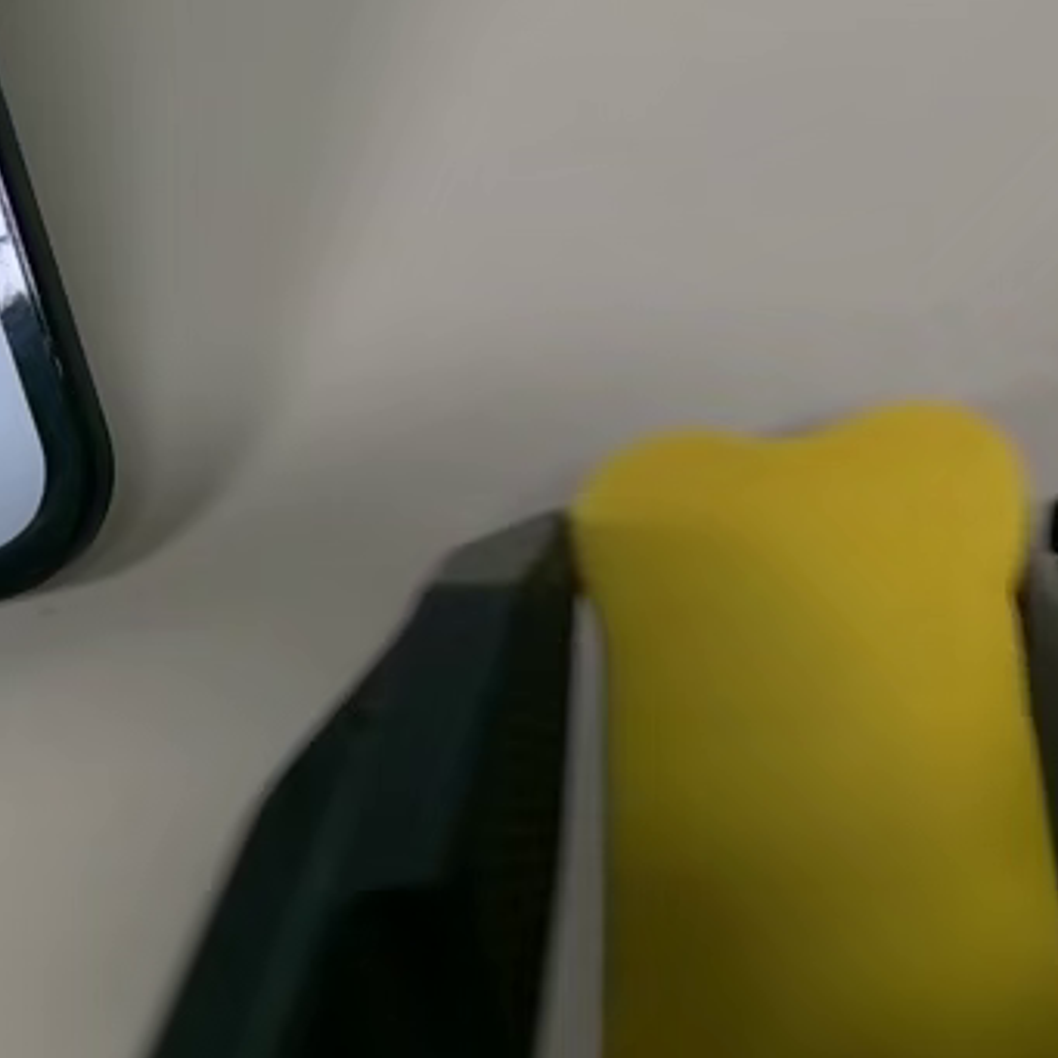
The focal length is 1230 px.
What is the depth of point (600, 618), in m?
0.095
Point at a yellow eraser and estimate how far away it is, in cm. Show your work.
Pixel: (811, 755)
Edges: (605, 803), (1043, 795)
Size in the image = √((1043 − 605)² + (803 − 795)²) = 438 px
Actual size ≈ 3.1 cm
Distance from the camera = focal length × actual size ÷ size in the image = 1230 × 3.1 ÷ 438 = 8.7 cm
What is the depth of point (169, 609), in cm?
11.6
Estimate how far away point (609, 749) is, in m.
0.091
